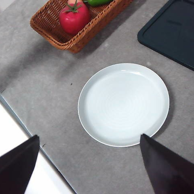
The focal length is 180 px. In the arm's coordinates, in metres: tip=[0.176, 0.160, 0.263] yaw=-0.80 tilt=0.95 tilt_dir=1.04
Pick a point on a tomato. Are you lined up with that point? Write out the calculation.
Tomato: at (74, 18)
Where the gripper would land if lowered straight down: (137, 180)
Error right in the image ≈ -0.101 m
Error up in the image ≈ 0.371 m
Image right, in the arm's axes = (cos(yaw), sin(yaw)) = (cos(-0.80), sin(-0.80)) = (0.697, -0.717)
Image up, in the arm's axes = (-sin(yaw), cos(yaw)) = (0.717, 0.697)
Move = error right × image right + error up × image up = -0.101 × (0.697, -0.717) + 0.371 × (0.717, 0.697) = (0.196, 0.331) m
Goal = tip + move = (0.176, 0.160) + (0.196, 0.331) = (0.372, 0.491) m
Distance to move = √(0.196² + 0.331²) = 0.385 m
Lined up (within 0.02 m)? 0.385 ≥ 0.02, so no
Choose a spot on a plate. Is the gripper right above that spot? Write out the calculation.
Plate: at (123, 104)
Where the gripper would land if lowered straight down: (137, 180)
Error right in the image ≈ -0.008 m
Error up in the image ≈ 0.144 m
Image right, in the arm's axes = (cos(yaw), sin(yaw)) = (cos(-0.80), sin(-0.80)) = (0.697, -0.717)
Image up, in the arm's axes = (-sin(yaw), cos(yaw)) = (0.717, 0.697)
Move = error right × image right + error up × image up = -0.008 × (0.697, -0.717) + 0.144 × (0.717, 0.697) = (0.098, 0.106) m
Goal = tip + move = (0.176, 0.160) + (0.098, 0.106) = (0.274, 0.266) m
Distance to move = √(0.098² + 0.106²) = 0.144 m
Lined up (within 0.02 m)? 0.144 ≥ 0.02, so no
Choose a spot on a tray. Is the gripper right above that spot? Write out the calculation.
Tray: at (183, 36)
Where the gripper would land if lowered straight down: (137, 180)
Error right in the image ≈ 0.138 m
Error up in the image ≈ 0.286 m
Image right, in the arm's axes = (cos(yaw), sin(yaw)) = (cos(-0.80), sin(-0.80)) = (0.697, -0.717)
Image up, in the arm's axes = (-sin(yaw), cos(yaw)) = (0.717, 0.697)
Move = error right × image right + error up × image up = 0.138 × (0.697, -0.717) + 0.286 × (0.717, 0.697) = (0.301, 0.100) m
Goal = tip + move = (0.176, 0.160) + (0.301, 0.100) = (0.477, 0.260) m
Distance to move = √(0.301² + 0.100²) = 0.317 m
Lined up (within 0.02 m)? 0.317 ≥ 0.02, so no
